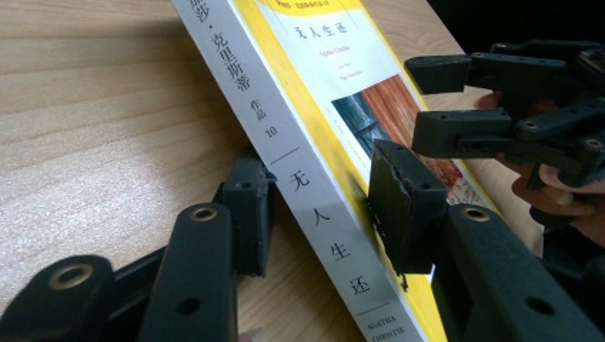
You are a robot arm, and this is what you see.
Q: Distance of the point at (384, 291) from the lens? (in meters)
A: Approximately 0.082 m
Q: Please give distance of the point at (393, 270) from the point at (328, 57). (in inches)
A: Approximately 3.9 in
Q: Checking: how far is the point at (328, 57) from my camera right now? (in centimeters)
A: Approximately 14.3 cm
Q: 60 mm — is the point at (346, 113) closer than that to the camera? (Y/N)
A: N
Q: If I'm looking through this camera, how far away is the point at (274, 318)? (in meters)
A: Approximately 0.094 m
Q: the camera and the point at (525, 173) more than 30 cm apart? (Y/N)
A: N
